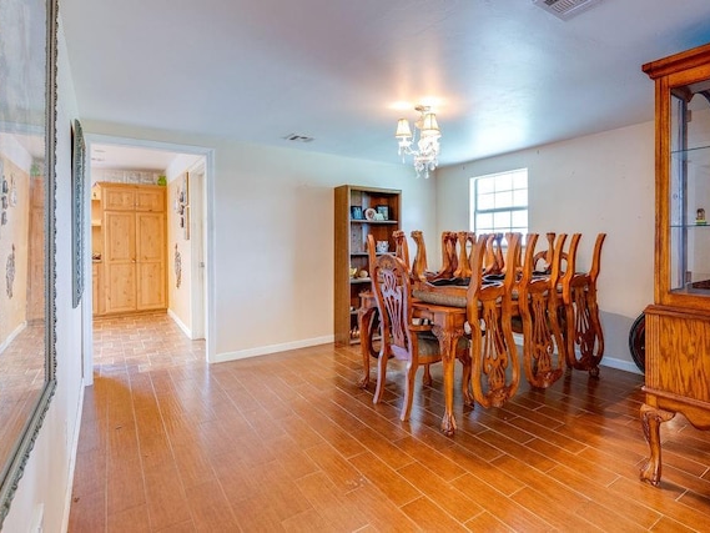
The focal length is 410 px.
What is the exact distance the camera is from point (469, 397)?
3211mm

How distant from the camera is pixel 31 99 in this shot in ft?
3.27

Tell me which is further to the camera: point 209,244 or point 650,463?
point 209,244

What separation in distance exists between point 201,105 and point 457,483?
3234 millimetres

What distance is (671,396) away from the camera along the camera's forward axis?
2.00 meters

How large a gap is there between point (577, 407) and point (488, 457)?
115 centimetres

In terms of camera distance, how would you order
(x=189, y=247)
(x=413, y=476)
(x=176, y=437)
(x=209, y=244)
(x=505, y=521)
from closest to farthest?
(x=505, y=521)
(x=413, y=476)
(x=176, y=437)
(x=209, y=244)
(x=189, y=247)

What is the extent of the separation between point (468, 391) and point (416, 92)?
2.33 m

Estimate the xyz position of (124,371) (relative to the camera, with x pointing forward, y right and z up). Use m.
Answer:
(4.14, -2.28, -1.04)

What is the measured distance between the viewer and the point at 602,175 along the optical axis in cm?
414

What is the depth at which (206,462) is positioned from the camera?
7.97ft

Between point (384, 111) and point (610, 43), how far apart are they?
5.46 feet

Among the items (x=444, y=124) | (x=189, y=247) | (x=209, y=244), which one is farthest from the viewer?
(x=189, y=247)

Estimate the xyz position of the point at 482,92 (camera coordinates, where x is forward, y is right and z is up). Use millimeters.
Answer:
(2997, 938, 1274)

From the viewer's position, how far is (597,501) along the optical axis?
1.99 metres

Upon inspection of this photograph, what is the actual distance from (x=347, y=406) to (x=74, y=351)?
1.89 meters

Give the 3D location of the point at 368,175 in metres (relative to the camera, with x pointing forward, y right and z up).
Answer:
(5.55, 0.19, 1.23)

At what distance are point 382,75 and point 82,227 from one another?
279cm

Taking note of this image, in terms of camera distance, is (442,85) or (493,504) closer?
(493,504)

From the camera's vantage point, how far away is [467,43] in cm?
226

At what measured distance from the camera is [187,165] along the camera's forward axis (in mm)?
5664

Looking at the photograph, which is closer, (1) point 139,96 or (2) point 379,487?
(2) point 379,487

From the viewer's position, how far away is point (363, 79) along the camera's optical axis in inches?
109
